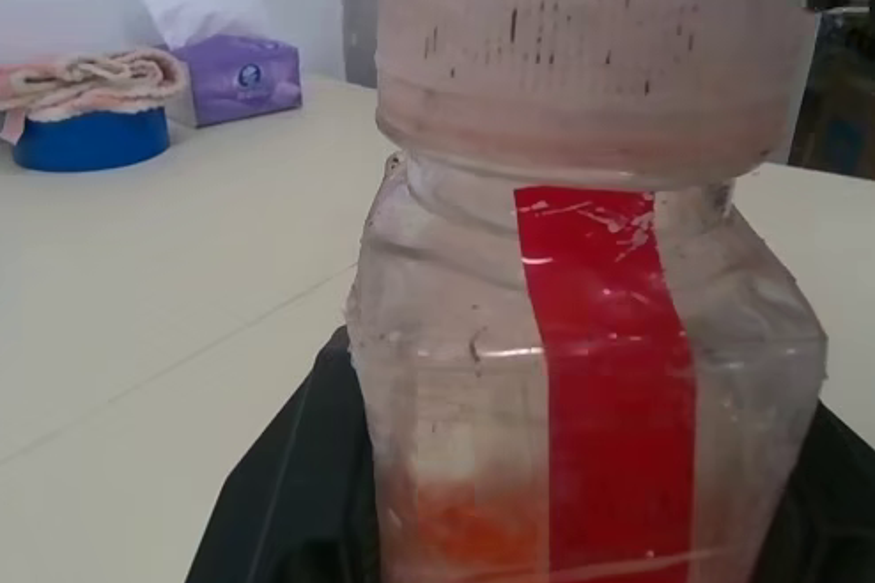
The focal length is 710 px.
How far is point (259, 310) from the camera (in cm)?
36.8
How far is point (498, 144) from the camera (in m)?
0.060
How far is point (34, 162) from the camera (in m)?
0.547
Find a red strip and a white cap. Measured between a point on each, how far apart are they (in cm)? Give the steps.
Red strip: at (619, 355), depth ~ 5.7 cm
White cap: at (594, 48), depth ~ 5.6 cm
Gap in the image plane ~ 2.5 cm
Depth gap = 5.7 - 5.6 = 0.1 cm
Total distance = sqrt(gap in the image plane**2 + depth gap**2) = sqrt(2.5**2 + 0.1**2) = 2.5 cm
